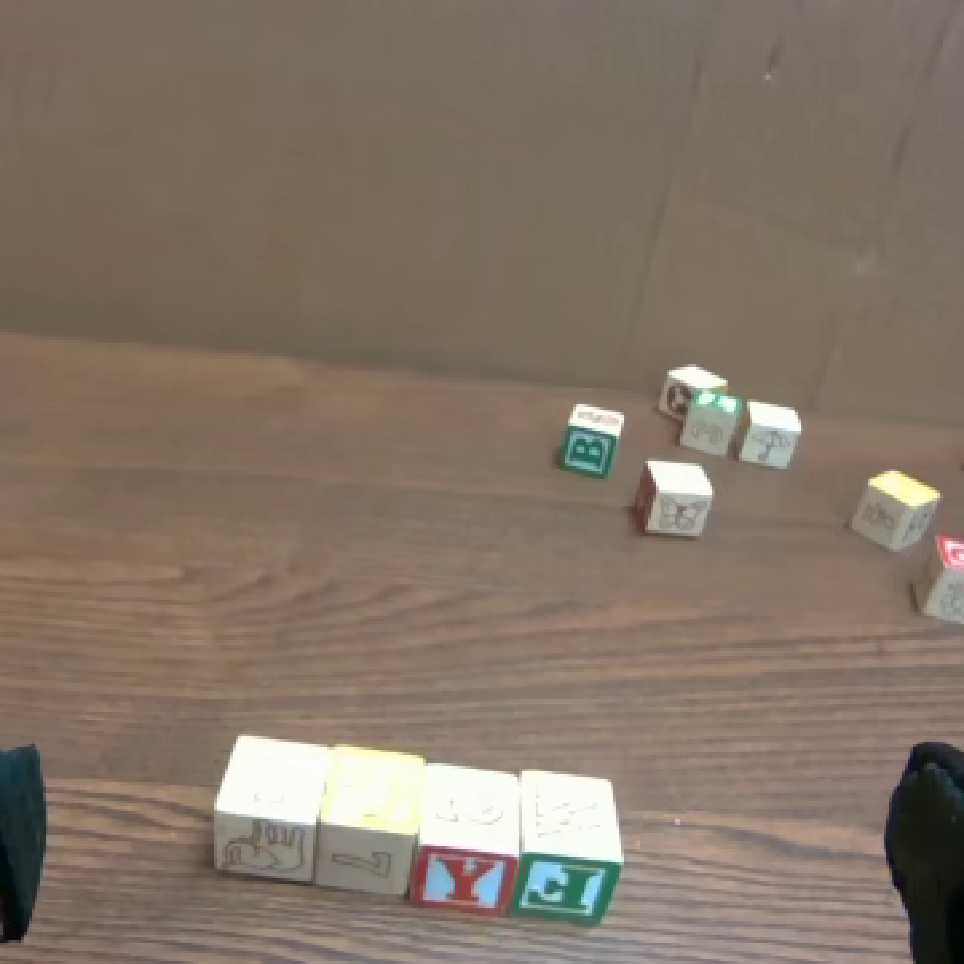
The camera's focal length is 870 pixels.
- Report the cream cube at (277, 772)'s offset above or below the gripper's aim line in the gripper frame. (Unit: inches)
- 4.9 inches down.
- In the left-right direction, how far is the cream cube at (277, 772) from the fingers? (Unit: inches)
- 1.8 inches to the left.
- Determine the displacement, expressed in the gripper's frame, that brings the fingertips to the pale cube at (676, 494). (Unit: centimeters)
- 12.7 centimeters to the right, 13.2 centimeters down and 33.4 centimeters forward.
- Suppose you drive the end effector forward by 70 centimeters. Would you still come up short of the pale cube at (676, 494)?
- No.
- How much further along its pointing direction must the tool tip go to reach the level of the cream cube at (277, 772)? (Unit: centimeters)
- 12.9 centimeters.
